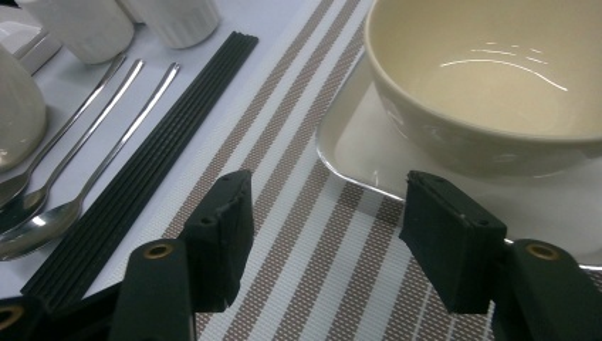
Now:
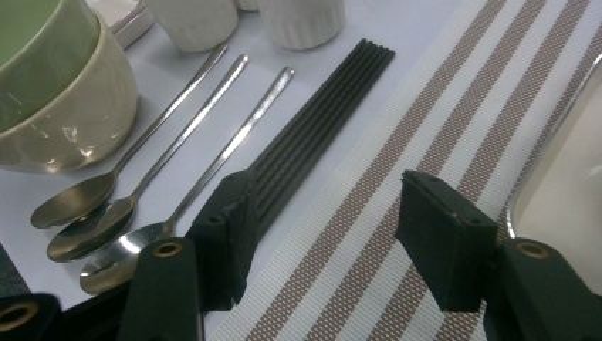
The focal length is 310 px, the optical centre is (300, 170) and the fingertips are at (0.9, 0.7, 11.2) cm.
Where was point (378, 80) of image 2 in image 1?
[244, 61]
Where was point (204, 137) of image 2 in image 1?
[107, 129]
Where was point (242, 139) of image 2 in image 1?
[138, 125]
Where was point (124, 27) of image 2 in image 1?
[29, 51]
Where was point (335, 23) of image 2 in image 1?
[208, 21]
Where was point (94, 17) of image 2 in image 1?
out of view
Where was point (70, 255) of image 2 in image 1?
out of view
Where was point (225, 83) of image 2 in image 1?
[124, 84]
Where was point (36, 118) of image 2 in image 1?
out of view
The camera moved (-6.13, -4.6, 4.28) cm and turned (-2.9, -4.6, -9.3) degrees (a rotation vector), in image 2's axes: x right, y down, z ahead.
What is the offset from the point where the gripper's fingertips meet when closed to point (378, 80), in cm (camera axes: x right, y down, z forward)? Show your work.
Same point in image 1: (244, 61)
Lens distortion: small
Corrected for the turn = (244, 61) rotated by (2.9, 4.6, 9.3) degrees = (288, 38)
Disparity in x = 288 - 378 = -90 px
Pixels from centre = 288 - 300 = -12 px
Depth = (focal length * move right - pixels from centre * move ahead) / disparity = (310 * (-6.13) - (-12) * 4.28) / (-90) = (-1900.3 - (-51.36)) / (-90) = -1848.94 / (-90) = 20.5 cm
Right of the camera = (x - centre x) * depth / focal length = (378 - 300) * 20.5 / 310 = 5.2 cm
Down from the camera = (y - centre y) * depth / focal length = (80 - 170) * 20.5 / 310 = -6.0 cm
Offset = (right, down, depth) - fingertips = (5.2, -6.0, 20.5) - (0.9, 0.7, 11.2) = (4.3, -6.7, 9.3) cm
Would closing now pinch that exact spot? no
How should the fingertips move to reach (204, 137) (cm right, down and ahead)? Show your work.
Same point in image 1: (107, 129)
Lens distortion: small
Corrected for the turn = (107, 129) rotated by (2.9, 4.6, 9.3) degrees = (148, 87)
Disparity in x = 148 - 204 = -56 px
Pixels from centre = 148 - 300 = -152 px
Depth = (focal length * move right - pixels from centre * move ahead) / disparity = (310 * (-6.13) - (-152) * 4.28) / (-56) = (-1900.3 - (-650.56)) / (-56) = -1249.74 / (-56) = 22.3 cm
Right of the camera = (x - centre x) * depth / focal length = (204 - 300) * 22.3 / 310 = -6.9 cm
Down from the camera = (y - centre y) * depth / focal length = (137 - 170) * 22.3 / 310 = -2.4 cm
Offset = (right, down, depth) - fingertips = (-6.9, -2.4, 22.3) - (0.9, 0.7, 11.2) = (-7.8, -3.1, 11.1) cm
Would closing now pinch that exact spot? no
